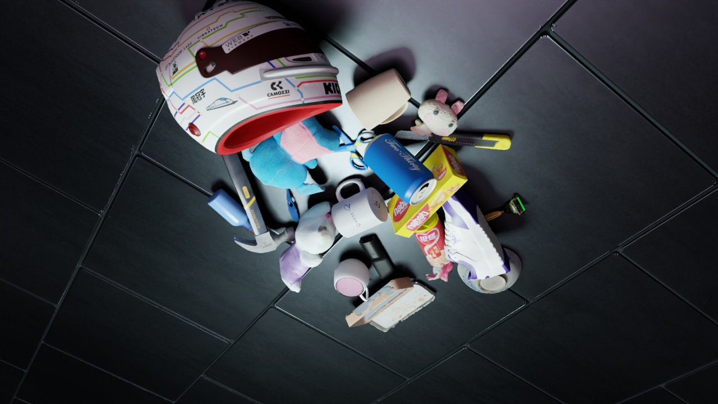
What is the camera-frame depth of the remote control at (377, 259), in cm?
127.7
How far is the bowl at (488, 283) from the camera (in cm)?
122.9
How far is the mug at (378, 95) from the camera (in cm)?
97.9
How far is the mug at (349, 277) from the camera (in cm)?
129.4
